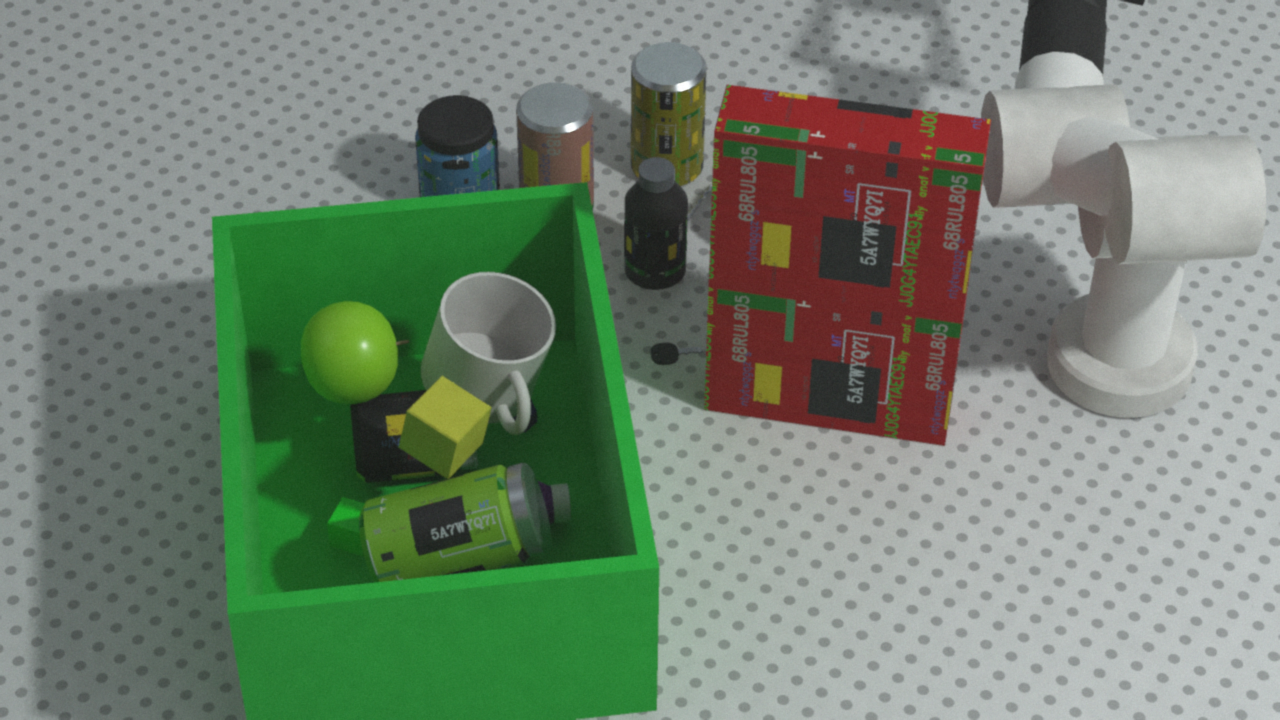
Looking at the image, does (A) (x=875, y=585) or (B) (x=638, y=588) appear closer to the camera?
(B) (x=638, y=588)

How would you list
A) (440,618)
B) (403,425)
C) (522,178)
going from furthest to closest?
1. (522,178)
2. (403,425)
3. (440,618)

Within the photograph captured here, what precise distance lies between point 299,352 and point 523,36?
46.9 centimetres

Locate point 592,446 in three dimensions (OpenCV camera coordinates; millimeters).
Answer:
(-39, 70, 2108)

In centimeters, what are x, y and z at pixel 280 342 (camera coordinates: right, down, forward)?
(-29.8, -1.4, 214.3)

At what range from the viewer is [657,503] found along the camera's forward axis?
2.070m

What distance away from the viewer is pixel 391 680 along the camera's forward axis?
73.17 inches

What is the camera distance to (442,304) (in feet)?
6.577

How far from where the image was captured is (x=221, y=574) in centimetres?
201.8

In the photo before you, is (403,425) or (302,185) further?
(302,185)

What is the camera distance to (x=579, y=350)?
84.88 inches

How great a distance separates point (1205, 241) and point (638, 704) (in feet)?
1.784

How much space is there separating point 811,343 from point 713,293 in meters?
0.090

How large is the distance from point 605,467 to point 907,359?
0.256m

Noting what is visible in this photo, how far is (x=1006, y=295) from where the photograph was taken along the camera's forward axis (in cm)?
223.4

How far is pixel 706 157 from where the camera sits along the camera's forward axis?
235.3 centimetres

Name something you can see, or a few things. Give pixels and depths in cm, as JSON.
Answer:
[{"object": "key", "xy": [670, 353], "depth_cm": 218.0}, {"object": "mug", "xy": [491, 343], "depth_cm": 208.9}]

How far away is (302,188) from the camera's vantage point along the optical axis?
2322 millimetres
